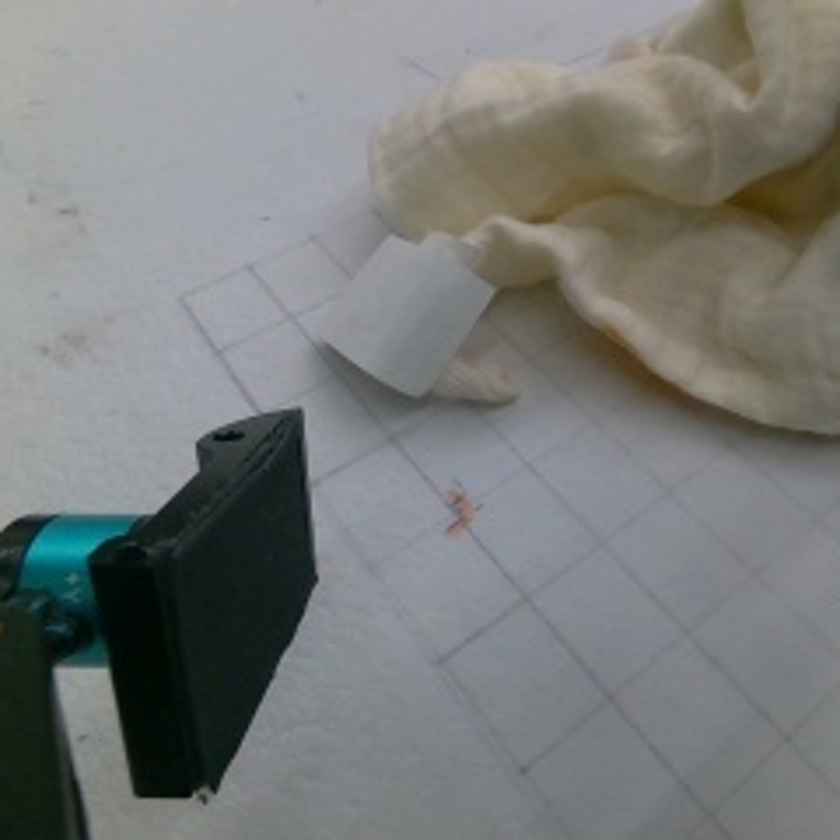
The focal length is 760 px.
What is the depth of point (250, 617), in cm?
8.0
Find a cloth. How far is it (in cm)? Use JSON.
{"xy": [712, 229], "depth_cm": 18.2}
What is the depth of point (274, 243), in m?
0.210
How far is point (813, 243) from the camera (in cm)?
17.1
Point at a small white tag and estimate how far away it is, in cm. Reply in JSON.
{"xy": [400, 316], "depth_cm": 17.7}
